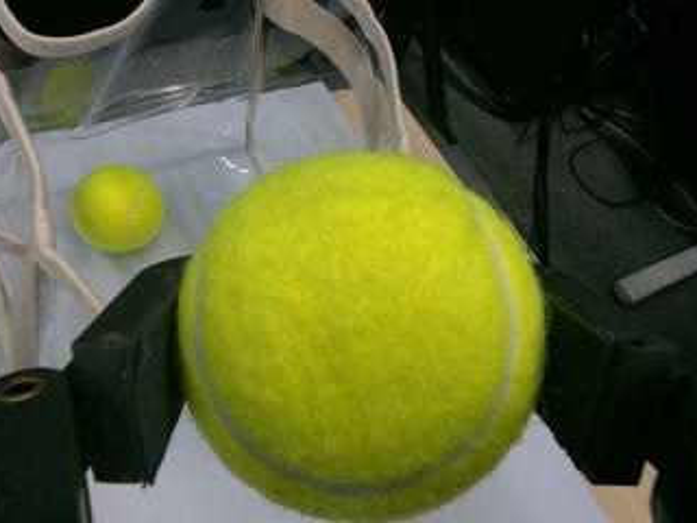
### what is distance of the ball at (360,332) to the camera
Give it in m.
The ball at (360,332) sits about 0.069 m away.

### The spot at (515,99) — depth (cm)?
It's roughly 163.4 cm from the lens.

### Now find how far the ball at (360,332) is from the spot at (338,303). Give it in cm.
0.5 cm

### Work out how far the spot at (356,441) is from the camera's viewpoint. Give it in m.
Around 0.069 m.

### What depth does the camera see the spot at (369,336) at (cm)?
About 6.9 cm from the camera.

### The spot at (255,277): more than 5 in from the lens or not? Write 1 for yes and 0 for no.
0

